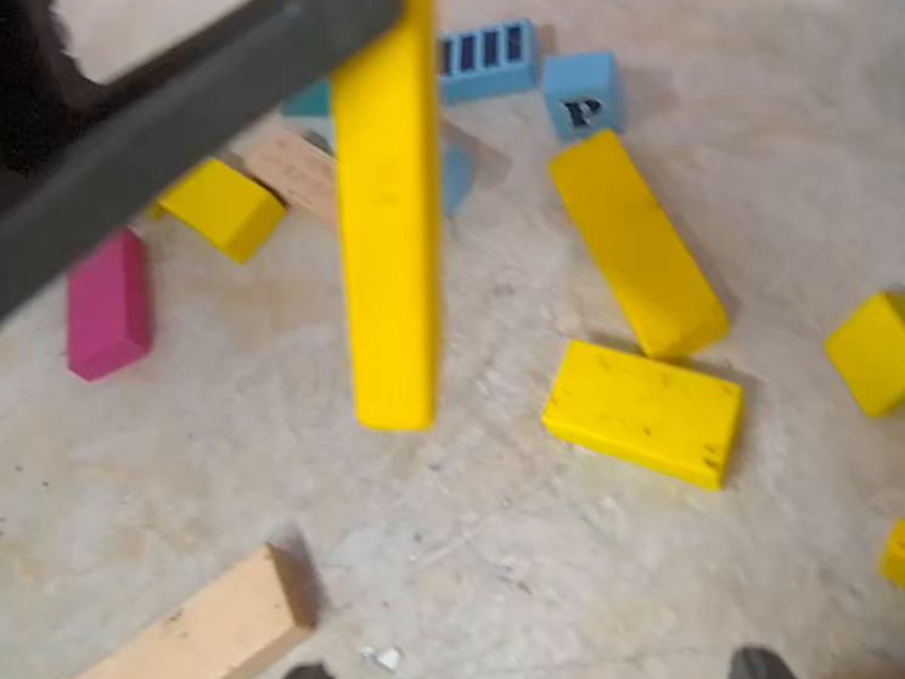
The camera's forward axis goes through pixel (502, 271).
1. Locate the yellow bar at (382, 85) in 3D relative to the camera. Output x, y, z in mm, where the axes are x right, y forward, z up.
[-22, 128, 25]
